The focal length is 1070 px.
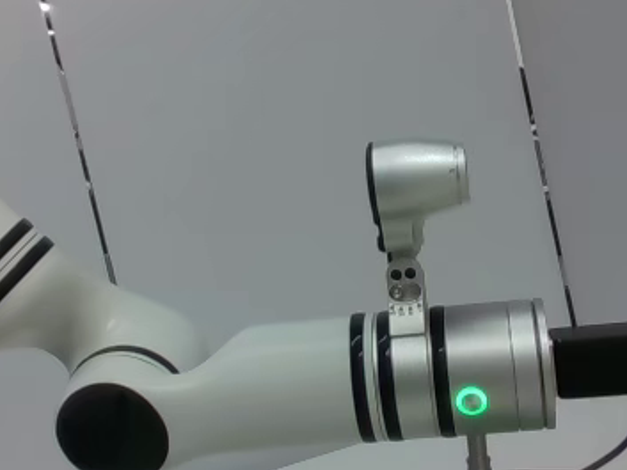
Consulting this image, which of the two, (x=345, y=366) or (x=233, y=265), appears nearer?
(x=345, y=366)

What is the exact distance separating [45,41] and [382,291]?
1.161ft

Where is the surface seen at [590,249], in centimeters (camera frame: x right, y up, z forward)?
(24.7, -1.3, 95.9)

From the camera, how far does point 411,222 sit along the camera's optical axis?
0.469 metres

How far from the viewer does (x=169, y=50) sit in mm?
893

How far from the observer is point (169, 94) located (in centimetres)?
89.3

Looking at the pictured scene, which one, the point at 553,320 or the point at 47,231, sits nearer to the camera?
the point at 47,231

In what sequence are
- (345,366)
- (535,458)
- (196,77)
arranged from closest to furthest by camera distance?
(345,366) < (535,458) < (196,77)

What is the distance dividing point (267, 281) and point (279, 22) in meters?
0.221

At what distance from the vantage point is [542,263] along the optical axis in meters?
1.000

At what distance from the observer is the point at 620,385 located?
0.457 metres

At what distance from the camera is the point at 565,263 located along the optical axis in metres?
1.002

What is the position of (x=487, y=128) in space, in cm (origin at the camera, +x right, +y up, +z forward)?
(15.8, 9.7, 98.0)

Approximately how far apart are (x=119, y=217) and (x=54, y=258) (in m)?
0.378

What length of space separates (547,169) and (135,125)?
14.85 inches

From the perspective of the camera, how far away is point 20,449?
866 mm

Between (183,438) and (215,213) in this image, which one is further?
(215,213)

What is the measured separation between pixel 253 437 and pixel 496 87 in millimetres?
588

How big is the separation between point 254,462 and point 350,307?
158mm

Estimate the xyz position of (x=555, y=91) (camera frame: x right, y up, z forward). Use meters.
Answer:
(0.213, 0.127, 0.953)

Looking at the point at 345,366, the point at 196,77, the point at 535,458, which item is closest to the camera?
the point at 345,366

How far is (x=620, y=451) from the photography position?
0.757 meters

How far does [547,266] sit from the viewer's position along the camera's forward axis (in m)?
1.002
